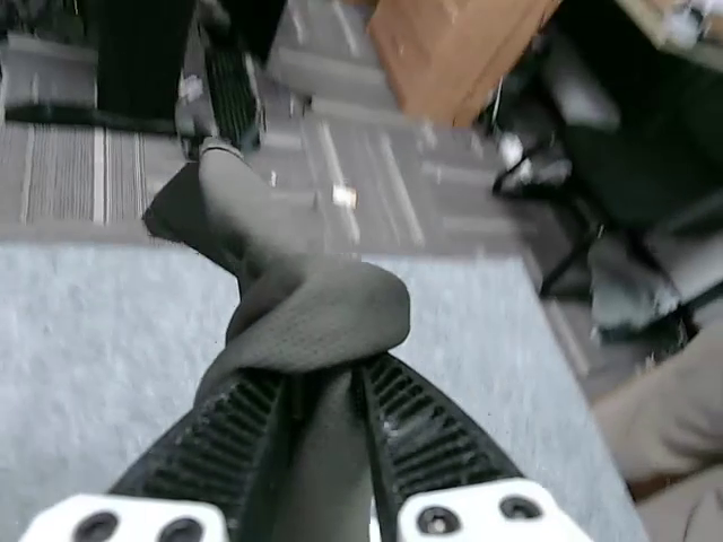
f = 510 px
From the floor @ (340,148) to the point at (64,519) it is 1.6 m.
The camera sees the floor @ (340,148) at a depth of 1.6 m.
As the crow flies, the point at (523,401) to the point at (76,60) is 1.4 m.
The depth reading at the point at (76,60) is 1.4 m.
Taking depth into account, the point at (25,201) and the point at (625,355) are 1.6 m apart.
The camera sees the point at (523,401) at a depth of 0.5 m.
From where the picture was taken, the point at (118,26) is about 1.1 m away.
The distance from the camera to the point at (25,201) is 1.1 m.
